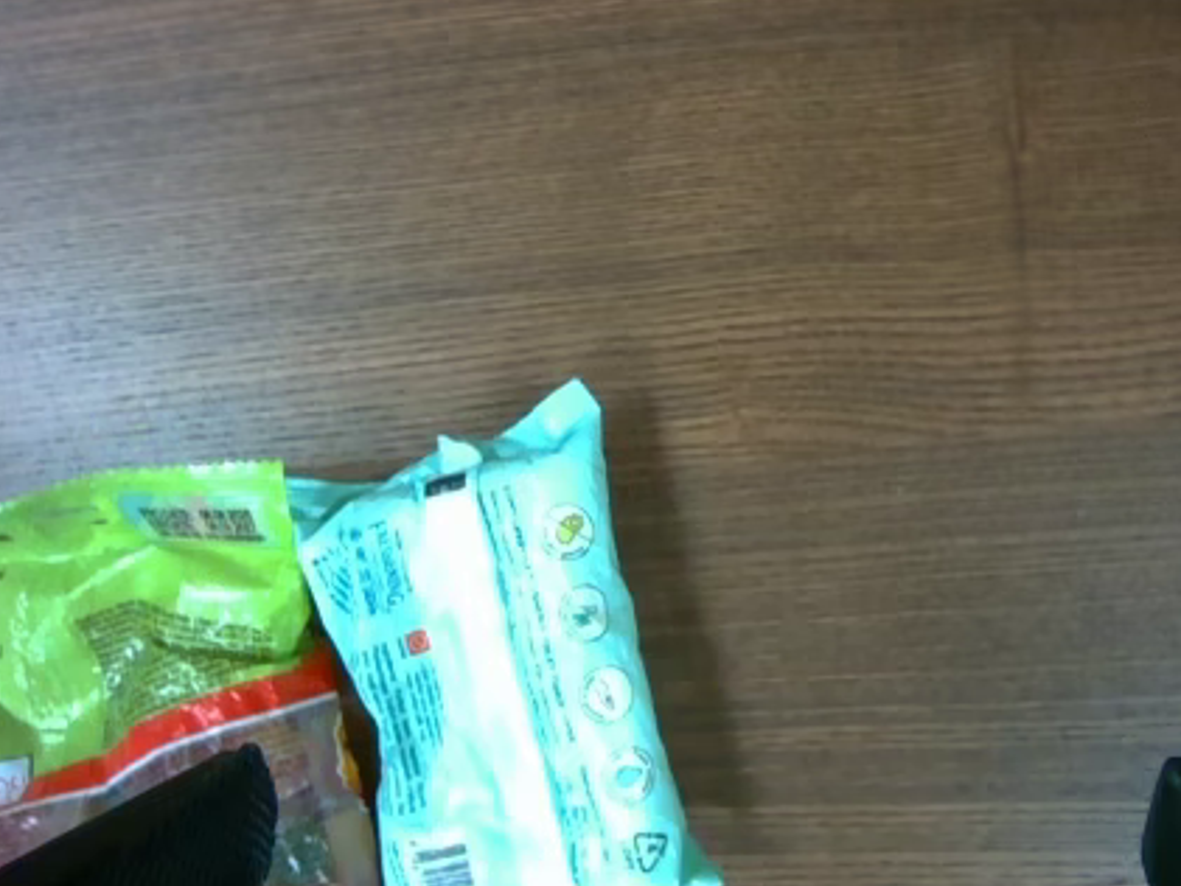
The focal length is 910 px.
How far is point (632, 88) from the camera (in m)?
0.237
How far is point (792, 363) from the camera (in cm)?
23.4
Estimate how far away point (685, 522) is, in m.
0.235
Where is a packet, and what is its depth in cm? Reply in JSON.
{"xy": [65, 646], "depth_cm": 22.5}
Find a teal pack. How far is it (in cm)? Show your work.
Pixel: (458, 556)
Edge pixels: (371, 712), (637, 644)
Size in pixels = sqrt((637 - 371)**2 + (712 - 644)**2) = 275 px
Actual size ~ 6.5 cm
Depth = focal length * actual size / size in pixels = 910 * 6.5 / 275 = 21.5 cm
